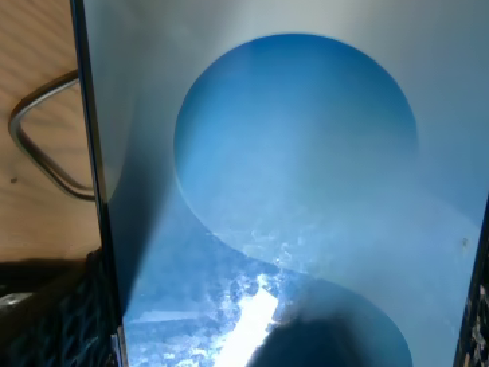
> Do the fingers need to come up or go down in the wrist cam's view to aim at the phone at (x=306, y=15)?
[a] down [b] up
[b] up
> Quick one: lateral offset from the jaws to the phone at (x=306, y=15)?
right by 0.3 centimeters
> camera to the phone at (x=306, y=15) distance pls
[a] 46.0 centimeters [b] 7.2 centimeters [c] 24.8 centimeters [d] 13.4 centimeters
[b] 7.2 centimeters
